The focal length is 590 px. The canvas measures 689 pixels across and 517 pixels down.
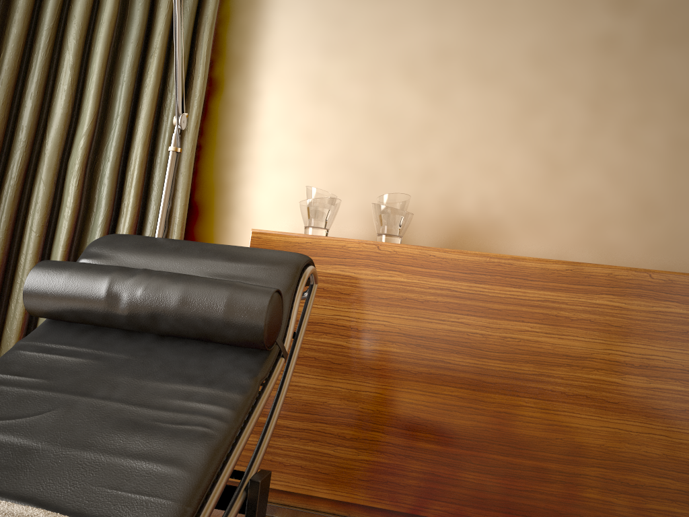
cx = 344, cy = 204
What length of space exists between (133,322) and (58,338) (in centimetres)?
19

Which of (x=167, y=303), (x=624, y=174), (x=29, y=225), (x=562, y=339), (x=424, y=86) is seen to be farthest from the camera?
(x=424, y=86)

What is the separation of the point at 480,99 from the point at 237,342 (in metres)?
1.61

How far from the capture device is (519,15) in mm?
2477

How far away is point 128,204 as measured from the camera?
221 cm

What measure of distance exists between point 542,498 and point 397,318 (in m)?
0.66

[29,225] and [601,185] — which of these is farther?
[601,185]

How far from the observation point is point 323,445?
1.87 m

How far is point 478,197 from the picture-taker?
7.78 ft

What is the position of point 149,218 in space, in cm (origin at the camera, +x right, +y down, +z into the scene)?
(-74, 5, 224)

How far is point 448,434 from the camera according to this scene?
1817 millimetres

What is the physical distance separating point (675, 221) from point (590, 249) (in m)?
0.33

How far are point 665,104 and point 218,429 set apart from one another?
210 cm

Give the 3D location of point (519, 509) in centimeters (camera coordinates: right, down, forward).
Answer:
(51, 90, 175)

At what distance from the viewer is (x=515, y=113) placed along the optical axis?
2407 mm

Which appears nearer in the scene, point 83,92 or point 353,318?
point 353,318

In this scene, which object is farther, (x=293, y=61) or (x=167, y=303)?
(x=293, y=61)

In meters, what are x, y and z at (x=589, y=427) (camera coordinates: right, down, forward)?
(0.73, 0.66, 1.76)

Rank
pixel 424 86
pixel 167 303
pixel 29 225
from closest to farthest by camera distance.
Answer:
pixel 167 303 < pixel 29 225 < pixel 424 86

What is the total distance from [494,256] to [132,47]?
5.05ft

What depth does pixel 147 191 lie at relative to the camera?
2.29 meters

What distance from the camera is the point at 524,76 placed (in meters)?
2.43

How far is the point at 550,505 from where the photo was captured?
1.74 metres
